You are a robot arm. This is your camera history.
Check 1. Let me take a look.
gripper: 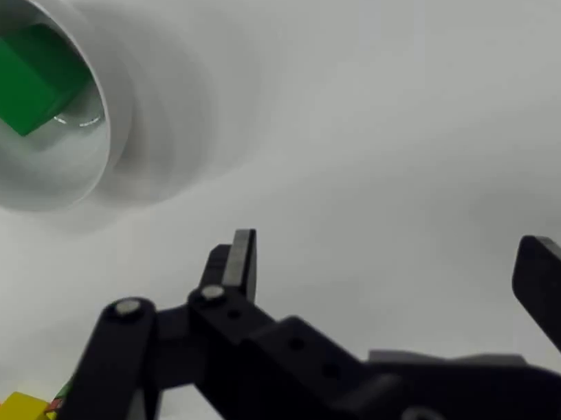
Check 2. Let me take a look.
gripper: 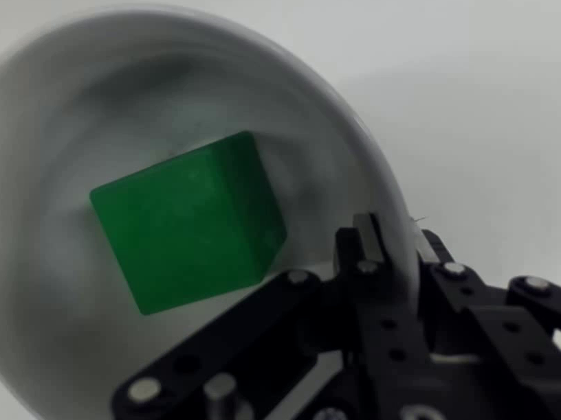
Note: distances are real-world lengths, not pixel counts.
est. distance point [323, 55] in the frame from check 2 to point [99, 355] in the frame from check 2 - 7.8 inches
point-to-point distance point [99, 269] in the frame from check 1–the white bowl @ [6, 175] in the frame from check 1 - 5.3 inches
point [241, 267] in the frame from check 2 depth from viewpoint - 7.6 inches
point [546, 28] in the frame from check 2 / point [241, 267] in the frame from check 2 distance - 9.3 inches
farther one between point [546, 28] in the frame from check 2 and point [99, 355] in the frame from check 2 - point [546, 28] in the frame from check 2
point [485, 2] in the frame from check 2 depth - 10.6 inches
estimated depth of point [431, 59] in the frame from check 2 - 11.1 inches
